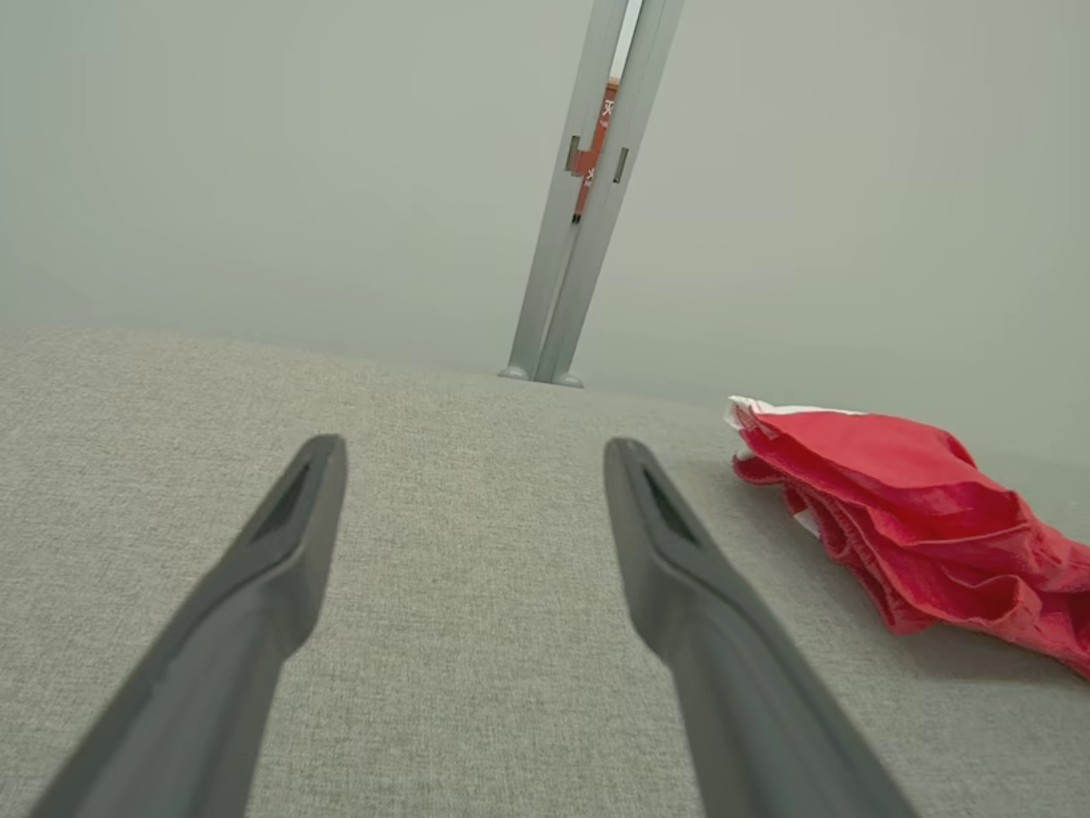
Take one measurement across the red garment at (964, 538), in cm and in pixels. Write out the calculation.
Real size: about 7.5 cm
Edges: (899, 632), (1002, 486)
Apparent size = sqrt((1002 - 899)^2 + (632 - 486)^2) = 179 px
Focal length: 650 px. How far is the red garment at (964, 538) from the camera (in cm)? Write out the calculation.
Depth = focal length * real size / apparent size = 650 * 7.5 / 179 = 27.2 cm
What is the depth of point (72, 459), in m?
0.296
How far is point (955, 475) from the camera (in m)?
0.295
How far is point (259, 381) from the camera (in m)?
0.389
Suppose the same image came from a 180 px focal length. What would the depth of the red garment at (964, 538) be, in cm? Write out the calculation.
Depth = focal length * real size / apparent size = 180 * 7.5 / 179 = 7.5 cm
